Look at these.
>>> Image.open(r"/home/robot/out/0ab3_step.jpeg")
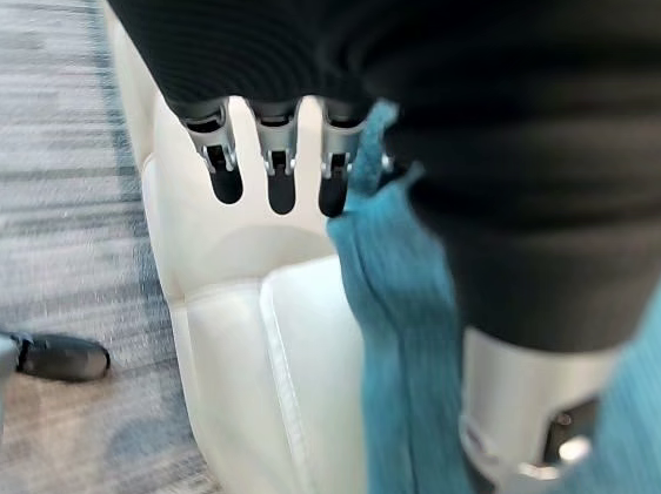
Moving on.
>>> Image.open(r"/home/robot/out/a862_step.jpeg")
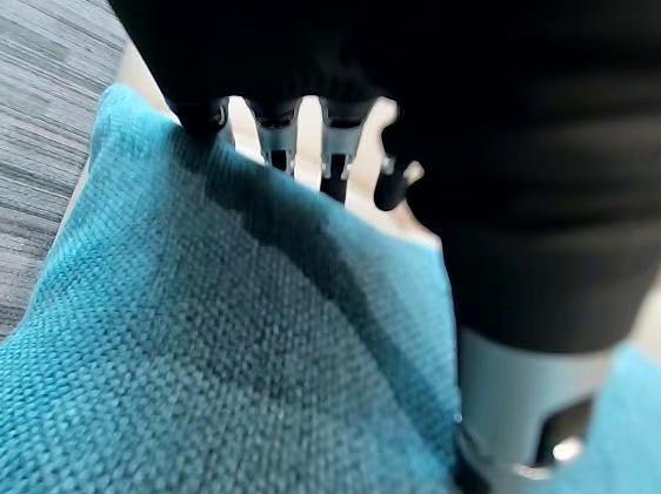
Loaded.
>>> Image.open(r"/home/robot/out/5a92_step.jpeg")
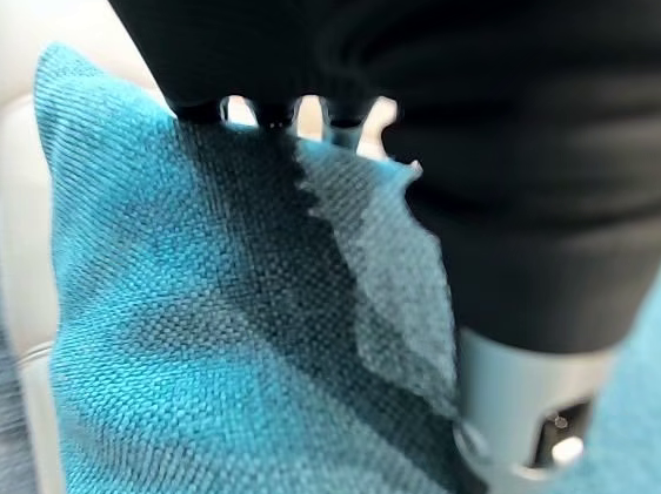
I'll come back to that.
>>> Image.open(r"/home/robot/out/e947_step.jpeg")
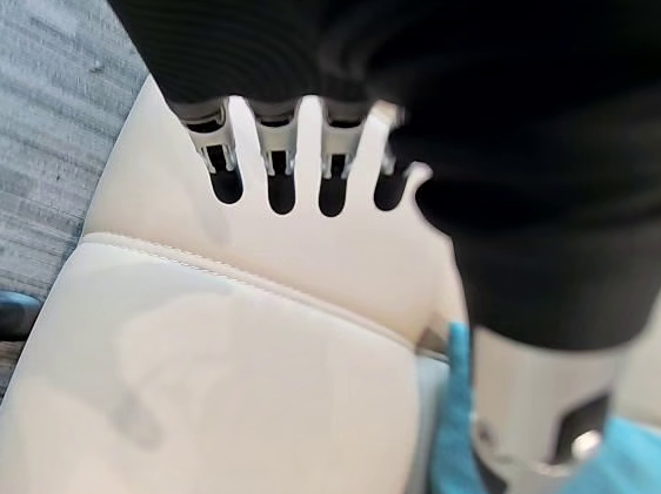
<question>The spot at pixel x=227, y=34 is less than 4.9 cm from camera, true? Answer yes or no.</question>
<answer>no</answer>
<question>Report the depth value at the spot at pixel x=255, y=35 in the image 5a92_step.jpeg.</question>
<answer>7.1 cm</answer>
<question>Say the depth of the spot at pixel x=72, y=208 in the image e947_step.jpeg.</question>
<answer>64.1 cm</answer>
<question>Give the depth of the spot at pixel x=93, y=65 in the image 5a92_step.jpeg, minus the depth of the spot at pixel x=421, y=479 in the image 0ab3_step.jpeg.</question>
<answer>2.5 cm</answer>
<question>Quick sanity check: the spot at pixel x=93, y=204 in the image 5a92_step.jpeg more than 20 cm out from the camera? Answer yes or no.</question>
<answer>no</answer>
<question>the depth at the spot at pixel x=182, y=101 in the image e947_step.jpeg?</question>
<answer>9.5 cm</answer>
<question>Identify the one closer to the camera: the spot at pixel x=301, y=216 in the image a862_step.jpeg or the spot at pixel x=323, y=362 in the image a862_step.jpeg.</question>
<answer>the spot at pixel x=323, y=362 in the image a862_step.jpeg</answer>
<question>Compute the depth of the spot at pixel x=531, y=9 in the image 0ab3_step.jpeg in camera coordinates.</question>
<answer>4.4 cm</answer>
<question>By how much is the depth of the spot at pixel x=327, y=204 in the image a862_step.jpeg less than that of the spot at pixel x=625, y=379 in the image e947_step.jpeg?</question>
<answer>35.4 cm</answer>
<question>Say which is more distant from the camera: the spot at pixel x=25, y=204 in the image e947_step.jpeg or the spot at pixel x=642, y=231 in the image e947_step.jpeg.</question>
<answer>the spot at pixel x=25, y=204 in the image e947_step.jpeg</answer>
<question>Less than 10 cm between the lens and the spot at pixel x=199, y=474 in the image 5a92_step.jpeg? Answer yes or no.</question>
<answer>yes</answer>
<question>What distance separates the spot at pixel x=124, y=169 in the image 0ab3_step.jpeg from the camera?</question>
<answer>64.8 cm</answer>
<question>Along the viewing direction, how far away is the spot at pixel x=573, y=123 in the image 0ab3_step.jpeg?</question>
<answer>4.7 cm</answer>
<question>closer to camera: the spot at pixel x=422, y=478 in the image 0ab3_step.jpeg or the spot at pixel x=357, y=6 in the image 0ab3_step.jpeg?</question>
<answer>the spot at pixel x=357, y=6 in the image 0ab3_step.jpeg</answer>
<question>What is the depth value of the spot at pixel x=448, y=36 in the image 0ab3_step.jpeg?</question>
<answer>4.9 cm</answer>
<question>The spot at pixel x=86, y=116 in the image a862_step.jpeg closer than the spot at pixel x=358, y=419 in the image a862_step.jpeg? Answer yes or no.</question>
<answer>no</answer>
